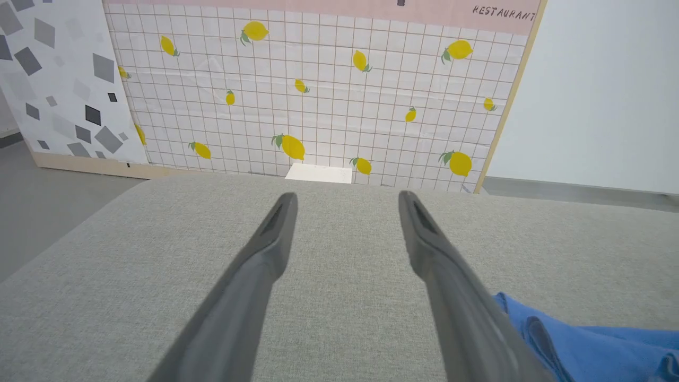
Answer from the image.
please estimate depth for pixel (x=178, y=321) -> 20.2 centimeters
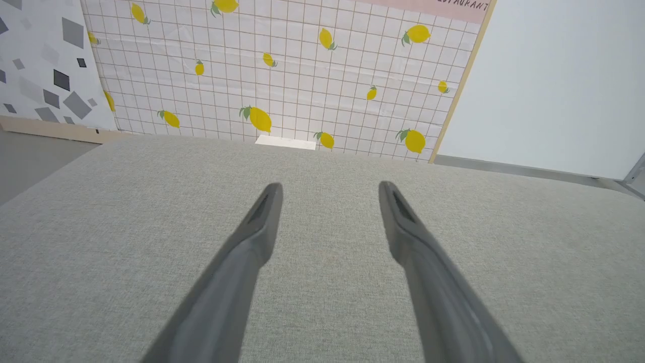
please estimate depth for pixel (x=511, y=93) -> 103.0 centimeters
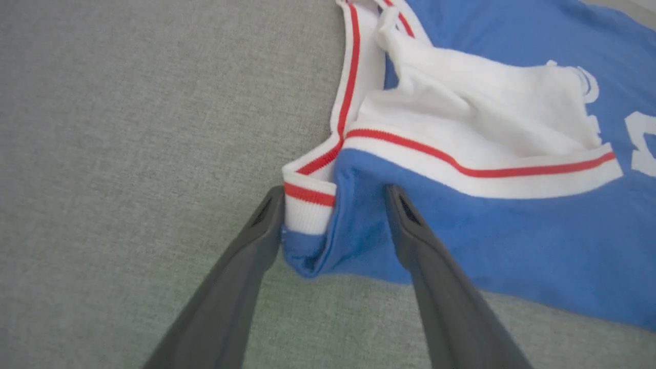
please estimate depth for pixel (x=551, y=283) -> 12.4 centimeters
